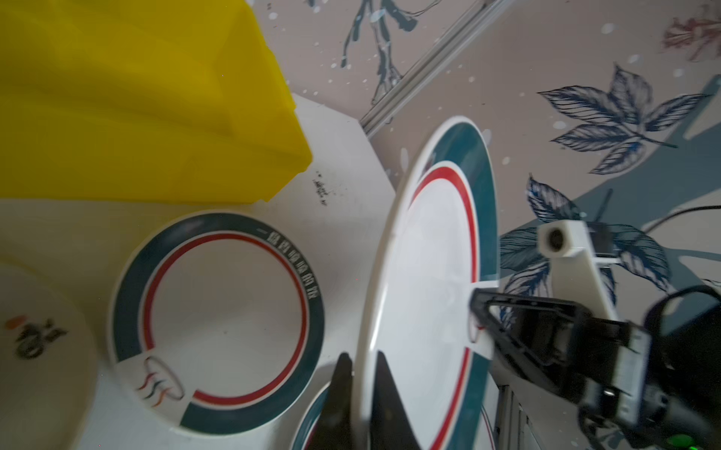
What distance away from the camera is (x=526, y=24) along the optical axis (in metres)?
0.525

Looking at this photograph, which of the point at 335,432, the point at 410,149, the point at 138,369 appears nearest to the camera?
the point at 335,432

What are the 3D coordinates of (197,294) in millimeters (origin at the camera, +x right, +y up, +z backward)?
(-138, -60, -216)

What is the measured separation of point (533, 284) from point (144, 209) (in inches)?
26.44

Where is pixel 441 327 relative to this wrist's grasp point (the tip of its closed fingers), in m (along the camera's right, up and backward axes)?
(0.057, -0.018, -0.080)

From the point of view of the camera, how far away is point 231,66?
0.332 meters

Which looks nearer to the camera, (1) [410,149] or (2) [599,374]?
(2) [599,374]

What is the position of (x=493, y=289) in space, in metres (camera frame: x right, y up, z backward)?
(0.120, -0.058, -0.226)

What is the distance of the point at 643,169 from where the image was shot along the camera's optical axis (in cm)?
44.1

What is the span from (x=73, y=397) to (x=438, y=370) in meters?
0.215

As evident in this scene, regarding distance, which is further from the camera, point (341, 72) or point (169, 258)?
point (341, 72)

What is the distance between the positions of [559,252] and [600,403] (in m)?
0.110

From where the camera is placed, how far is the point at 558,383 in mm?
183

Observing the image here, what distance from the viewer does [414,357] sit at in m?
0.146

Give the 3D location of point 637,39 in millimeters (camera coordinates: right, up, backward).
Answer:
(479, 289, -434)

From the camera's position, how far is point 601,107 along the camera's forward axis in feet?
1.527

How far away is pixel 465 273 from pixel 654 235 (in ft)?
1.621

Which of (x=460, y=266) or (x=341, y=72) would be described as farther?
(x=341, y=72)

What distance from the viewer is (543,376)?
0.185 meters

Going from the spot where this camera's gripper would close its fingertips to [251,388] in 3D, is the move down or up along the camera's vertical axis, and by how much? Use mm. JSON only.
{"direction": "down", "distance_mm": 81}

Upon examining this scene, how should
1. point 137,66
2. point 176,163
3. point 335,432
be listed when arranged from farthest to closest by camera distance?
1. point 137,66
2. point 176,163
3. point 335,432

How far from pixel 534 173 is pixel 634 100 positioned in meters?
0.178

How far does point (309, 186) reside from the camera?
1.333 ft

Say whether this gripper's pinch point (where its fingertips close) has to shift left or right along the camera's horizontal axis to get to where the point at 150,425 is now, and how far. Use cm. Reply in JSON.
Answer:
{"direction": "left", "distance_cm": 13.6}

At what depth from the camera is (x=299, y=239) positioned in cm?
33.7

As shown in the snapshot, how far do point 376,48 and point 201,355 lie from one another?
0.582m

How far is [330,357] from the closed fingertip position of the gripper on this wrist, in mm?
218
